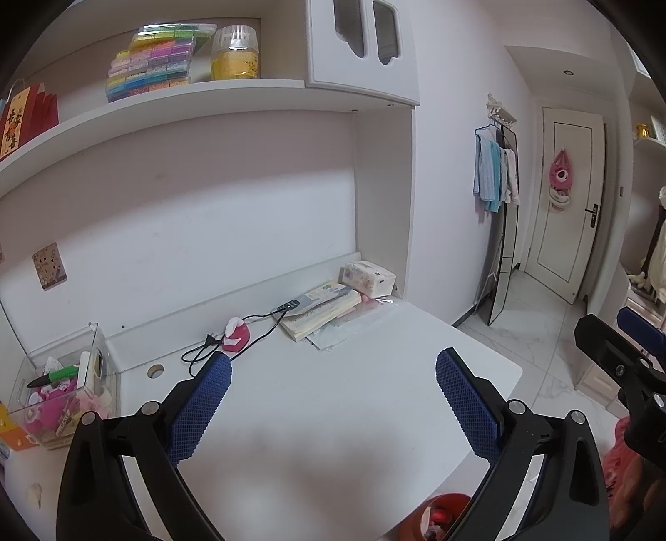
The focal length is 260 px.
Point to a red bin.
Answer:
(441, 512)

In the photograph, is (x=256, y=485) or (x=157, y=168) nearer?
(x=256, y=485)

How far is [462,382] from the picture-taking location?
8.4cm

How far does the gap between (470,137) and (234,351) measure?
54.85 inches

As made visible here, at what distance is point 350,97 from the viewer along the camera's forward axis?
406 mm

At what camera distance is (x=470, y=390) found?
77 millimetres

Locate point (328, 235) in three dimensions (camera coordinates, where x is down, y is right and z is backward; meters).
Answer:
(-0.149, -0.009, -0.738)

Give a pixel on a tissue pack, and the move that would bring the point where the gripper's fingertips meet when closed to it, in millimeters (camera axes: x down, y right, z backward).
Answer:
(369,278), offset (-57, 102, -551)

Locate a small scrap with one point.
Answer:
[36, 493]

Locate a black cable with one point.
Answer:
(268, 333)

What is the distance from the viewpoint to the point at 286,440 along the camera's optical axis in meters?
0.371

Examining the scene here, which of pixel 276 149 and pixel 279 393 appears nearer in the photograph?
pixel 279 393

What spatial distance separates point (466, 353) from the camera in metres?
0.520

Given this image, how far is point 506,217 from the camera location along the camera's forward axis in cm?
133.5

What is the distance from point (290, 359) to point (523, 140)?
8.346ft

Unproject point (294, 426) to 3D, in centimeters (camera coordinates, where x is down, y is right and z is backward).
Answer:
(24.5, -6.5, -39.6)

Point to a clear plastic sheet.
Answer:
(354, 324)

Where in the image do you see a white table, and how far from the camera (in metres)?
[333, 416], 0.414 metres

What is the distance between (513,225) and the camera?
1.485 metres

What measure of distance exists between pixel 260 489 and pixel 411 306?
588mm

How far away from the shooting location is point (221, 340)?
0.582m

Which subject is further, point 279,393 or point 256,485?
point 279,393

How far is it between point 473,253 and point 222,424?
1.605m
